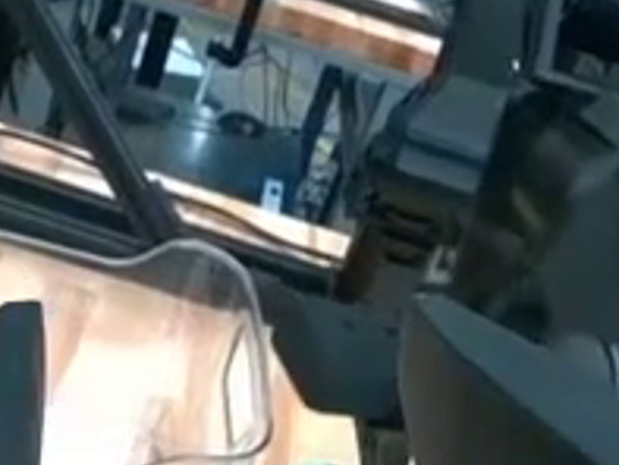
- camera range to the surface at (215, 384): 23.2in
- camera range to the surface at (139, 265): 26.0in
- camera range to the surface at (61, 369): 21.5in
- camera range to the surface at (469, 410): 3.6in
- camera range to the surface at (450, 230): 25.0in
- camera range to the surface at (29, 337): 3.7in
